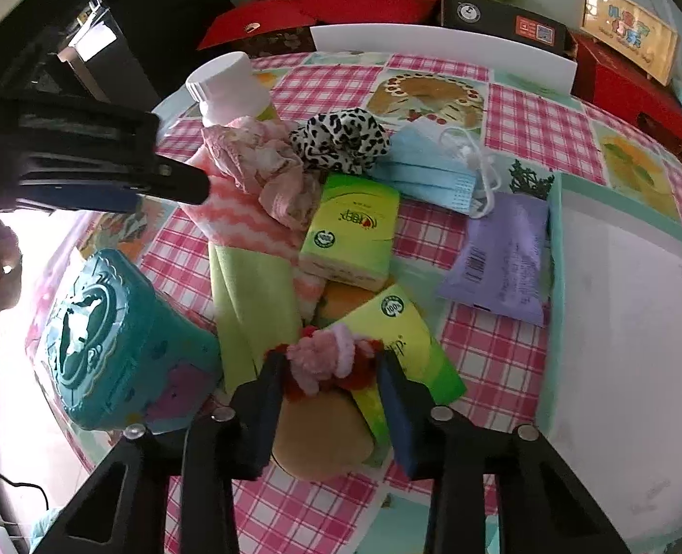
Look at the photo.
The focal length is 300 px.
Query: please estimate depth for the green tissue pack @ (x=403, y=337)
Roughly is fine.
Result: 13 cm
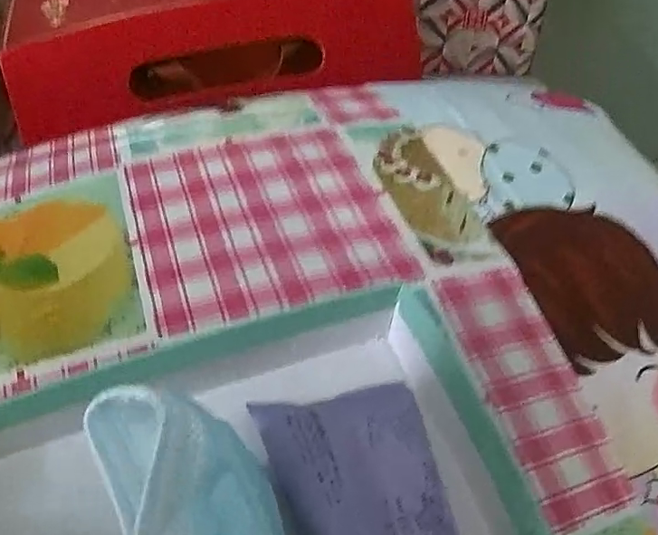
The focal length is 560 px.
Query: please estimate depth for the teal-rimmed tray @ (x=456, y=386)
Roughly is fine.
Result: 19 cm
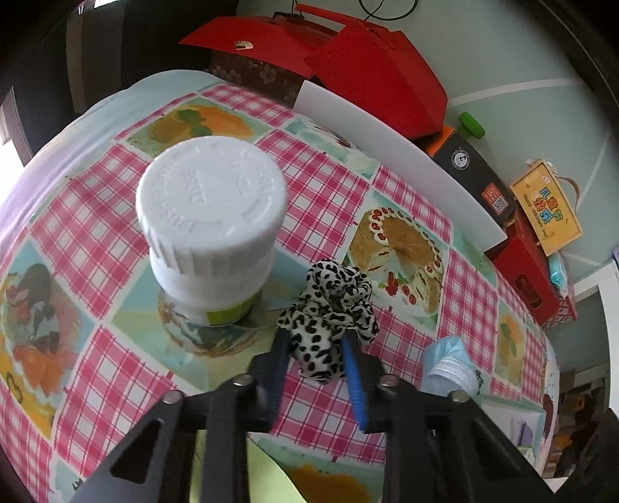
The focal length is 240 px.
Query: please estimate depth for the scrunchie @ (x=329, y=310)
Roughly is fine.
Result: 15 cm
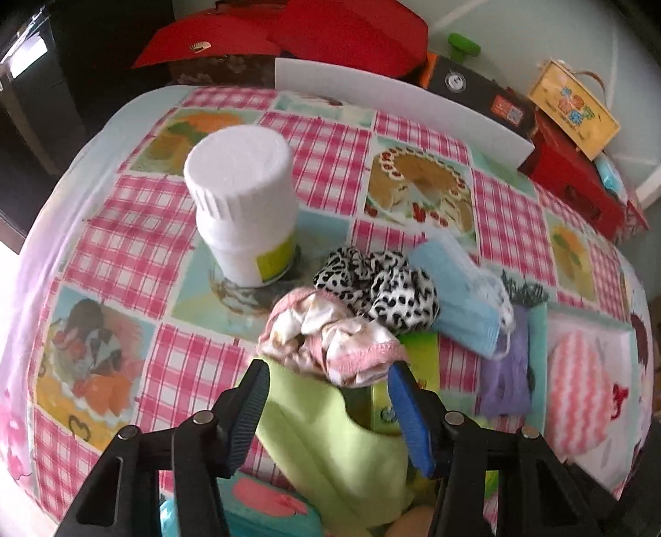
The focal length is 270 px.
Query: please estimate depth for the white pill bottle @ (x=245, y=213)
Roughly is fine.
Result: 11 cm
